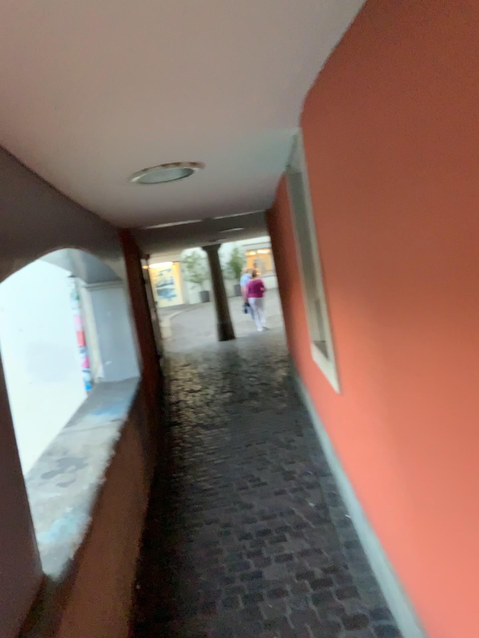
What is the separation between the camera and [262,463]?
12.5 feet

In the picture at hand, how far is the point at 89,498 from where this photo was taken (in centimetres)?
215

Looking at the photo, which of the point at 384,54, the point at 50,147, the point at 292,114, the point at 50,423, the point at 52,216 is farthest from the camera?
the point at 50,423

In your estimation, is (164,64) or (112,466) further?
(112,466)

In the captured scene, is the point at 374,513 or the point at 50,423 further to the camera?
the point at 50,423

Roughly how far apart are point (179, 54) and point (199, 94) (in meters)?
0.33

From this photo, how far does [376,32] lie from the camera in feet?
3.86

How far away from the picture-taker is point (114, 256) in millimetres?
4391

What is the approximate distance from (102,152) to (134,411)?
2216mm

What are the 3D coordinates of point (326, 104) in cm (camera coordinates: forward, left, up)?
(158, -26, 61)

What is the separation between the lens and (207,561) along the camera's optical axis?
2.62 m

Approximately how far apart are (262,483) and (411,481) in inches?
82.9

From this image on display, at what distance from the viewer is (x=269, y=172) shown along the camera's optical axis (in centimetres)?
336

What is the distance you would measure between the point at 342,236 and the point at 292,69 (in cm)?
53

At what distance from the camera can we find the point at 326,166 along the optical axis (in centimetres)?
172

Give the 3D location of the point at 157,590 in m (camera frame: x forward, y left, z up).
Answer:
(2.44, 0.37, -1.27)

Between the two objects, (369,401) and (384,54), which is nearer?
(384,54)

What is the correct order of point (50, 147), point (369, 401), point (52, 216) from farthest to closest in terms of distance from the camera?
point (52, 216)
point (50, 147)
point (369, 401)

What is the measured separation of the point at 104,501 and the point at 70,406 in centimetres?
144

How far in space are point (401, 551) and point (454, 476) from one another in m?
0.58

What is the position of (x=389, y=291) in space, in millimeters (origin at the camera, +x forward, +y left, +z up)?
(1397, -392, 53)

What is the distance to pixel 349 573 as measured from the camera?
231cm

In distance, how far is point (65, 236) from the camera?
2873mm
